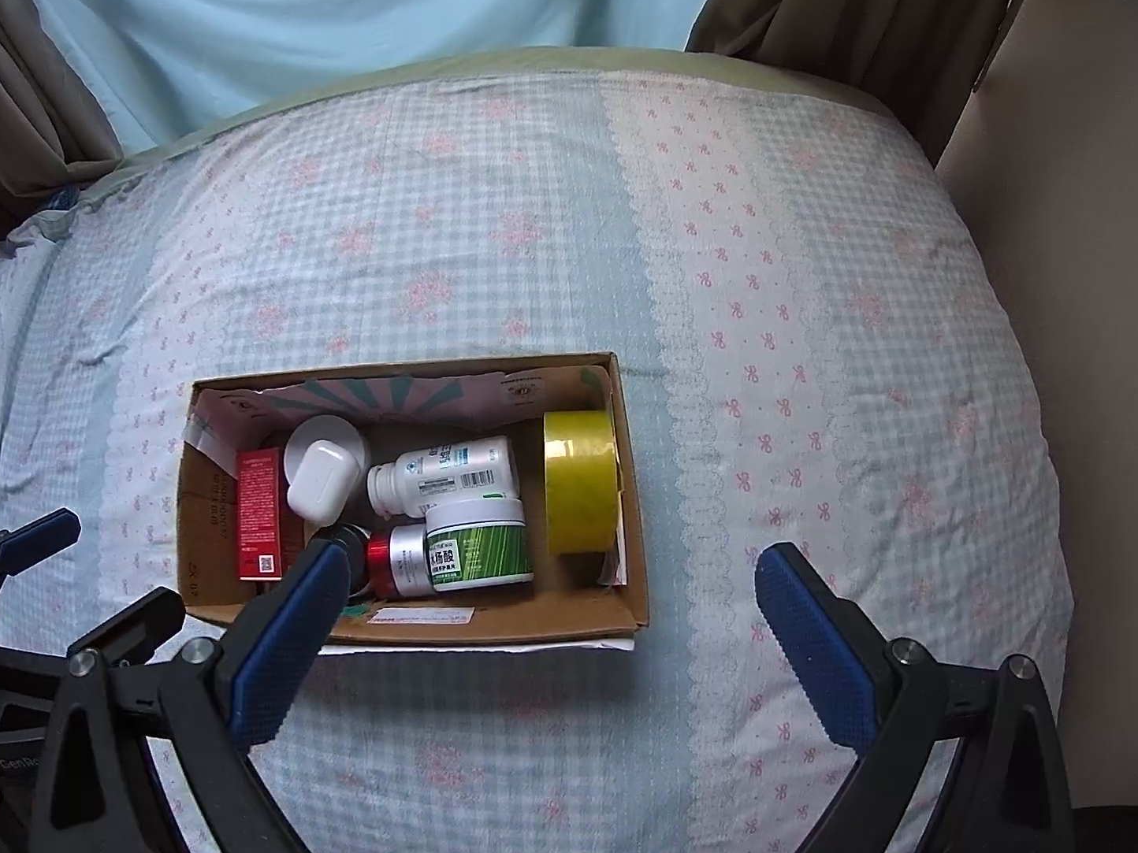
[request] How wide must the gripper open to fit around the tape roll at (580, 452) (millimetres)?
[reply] 41 mm
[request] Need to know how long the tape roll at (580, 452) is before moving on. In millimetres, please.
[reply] 86 mm
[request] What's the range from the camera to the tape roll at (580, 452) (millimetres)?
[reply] 275 mm
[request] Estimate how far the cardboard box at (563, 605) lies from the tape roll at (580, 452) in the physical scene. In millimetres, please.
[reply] 100 mm
